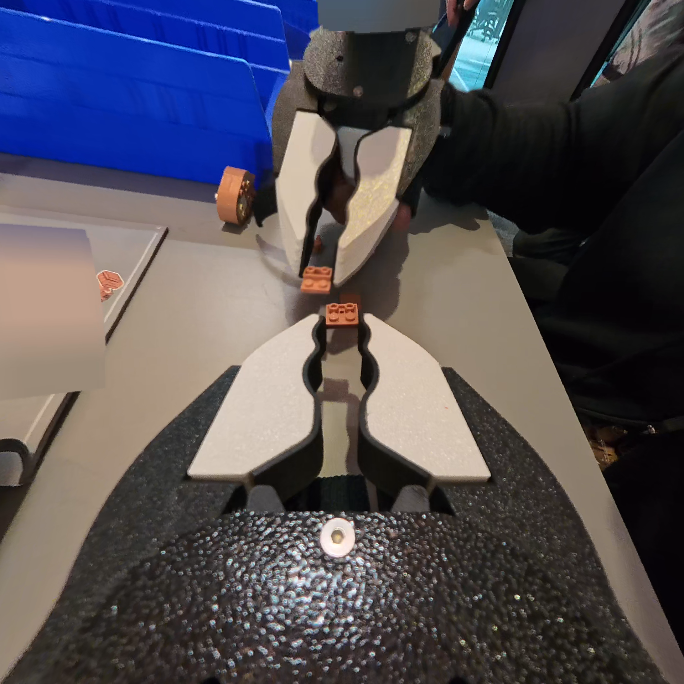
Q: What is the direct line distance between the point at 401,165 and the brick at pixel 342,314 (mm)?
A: 90 mm
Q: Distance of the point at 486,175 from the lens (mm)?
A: 296 mm
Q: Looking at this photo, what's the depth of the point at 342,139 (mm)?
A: 182 mm
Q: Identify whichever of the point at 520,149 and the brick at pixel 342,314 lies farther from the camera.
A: The point at 520,149
